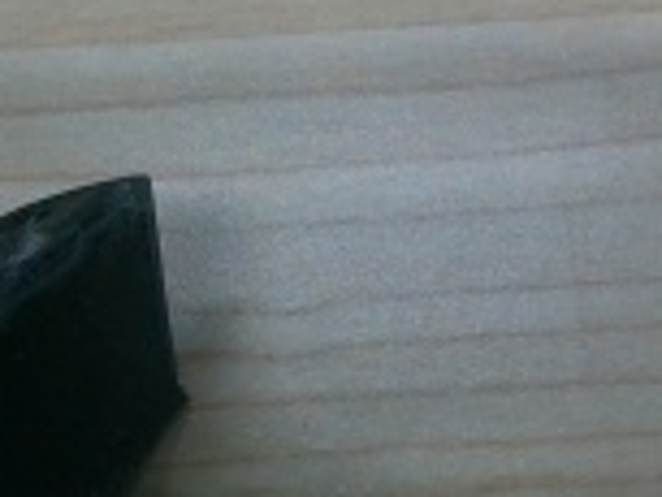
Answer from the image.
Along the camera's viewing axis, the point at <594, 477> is 3.6 inches out.
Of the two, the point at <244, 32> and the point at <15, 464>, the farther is the point at <244, 32>.
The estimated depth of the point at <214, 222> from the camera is 4.3 inches.
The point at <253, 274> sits 4.2 inches from the camera.
